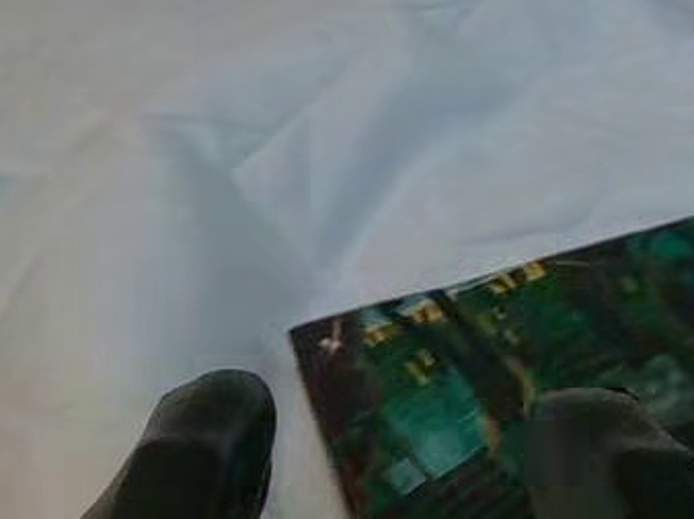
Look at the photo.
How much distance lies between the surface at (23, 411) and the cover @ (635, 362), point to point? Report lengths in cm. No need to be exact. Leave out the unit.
18

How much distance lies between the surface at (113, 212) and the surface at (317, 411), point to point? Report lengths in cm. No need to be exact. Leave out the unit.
10

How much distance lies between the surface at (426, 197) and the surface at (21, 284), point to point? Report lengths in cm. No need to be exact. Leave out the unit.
14

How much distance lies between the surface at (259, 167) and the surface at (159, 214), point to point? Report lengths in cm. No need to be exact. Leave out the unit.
6

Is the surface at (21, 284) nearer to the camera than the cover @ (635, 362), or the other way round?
cover @ (635, 362)

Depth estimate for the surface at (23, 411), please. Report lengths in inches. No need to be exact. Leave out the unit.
10

